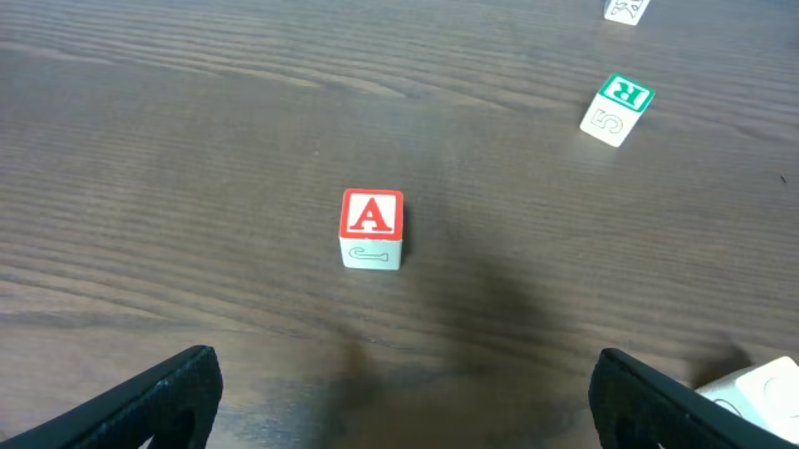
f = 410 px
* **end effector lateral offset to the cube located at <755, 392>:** 0.14 m right
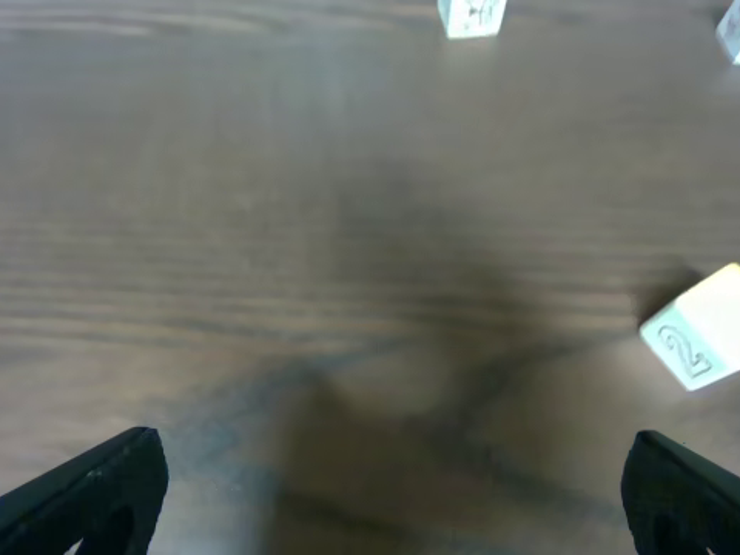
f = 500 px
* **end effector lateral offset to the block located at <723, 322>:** 0.11 m right
